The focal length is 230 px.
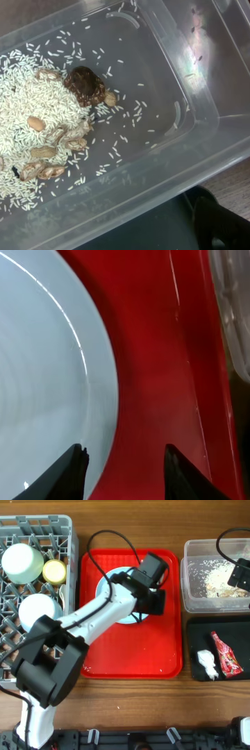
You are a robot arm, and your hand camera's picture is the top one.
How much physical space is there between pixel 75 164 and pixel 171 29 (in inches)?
7.07

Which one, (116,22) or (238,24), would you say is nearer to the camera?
(238,24)

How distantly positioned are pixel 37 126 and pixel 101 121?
66 millimetres

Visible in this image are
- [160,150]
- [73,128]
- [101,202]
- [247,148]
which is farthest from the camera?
[160,150]

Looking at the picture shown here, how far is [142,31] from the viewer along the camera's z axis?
25.4 centimetres

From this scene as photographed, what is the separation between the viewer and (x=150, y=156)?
0.245 metres

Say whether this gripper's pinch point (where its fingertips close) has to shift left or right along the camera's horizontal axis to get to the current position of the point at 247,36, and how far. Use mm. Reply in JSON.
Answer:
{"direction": "right", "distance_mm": 102}

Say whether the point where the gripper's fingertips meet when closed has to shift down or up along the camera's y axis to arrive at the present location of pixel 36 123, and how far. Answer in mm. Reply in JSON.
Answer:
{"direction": "up", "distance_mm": 36}

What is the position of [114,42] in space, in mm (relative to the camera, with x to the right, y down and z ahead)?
(-11, -90, 246)

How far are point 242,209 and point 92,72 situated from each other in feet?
0.724

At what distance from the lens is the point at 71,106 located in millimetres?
228

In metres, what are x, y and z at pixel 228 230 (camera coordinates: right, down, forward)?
(0.033, 0.034, 0.079)

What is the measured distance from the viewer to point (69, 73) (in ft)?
0.764

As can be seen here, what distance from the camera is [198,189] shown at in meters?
0.253

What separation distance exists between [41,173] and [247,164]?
0.224m

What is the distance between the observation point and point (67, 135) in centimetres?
22.3

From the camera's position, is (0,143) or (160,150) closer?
(0,143)

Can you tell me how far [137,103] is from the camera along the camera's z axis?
247 mm

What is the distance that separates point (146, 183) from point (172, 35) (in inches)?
6.41

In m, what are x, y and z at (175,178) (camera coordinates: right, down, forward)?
(0.036, 0.039, 0.173)

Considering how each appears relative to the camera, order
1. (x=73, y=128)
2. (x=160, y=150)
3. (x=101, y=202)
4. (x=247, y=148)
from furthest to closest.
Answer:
1. (x=160, y=150)
2. (x=73, y=128)
3. (x=101, y=202)
4. (x=247, y=148)

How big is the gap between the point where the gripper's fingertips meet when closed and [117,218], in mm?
56

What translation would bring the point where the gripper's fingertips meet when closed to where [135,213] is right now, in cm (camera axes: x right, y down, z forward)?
(2.3, 2.1, 5.2)

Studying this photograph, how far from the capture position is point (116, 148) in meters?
0.238

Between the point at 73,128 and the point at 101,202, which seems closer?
the point at 101,202

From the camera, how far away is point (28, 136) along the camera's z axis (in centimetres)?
21.6

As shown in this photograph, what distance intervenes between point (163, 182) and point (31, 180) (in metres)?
0.130
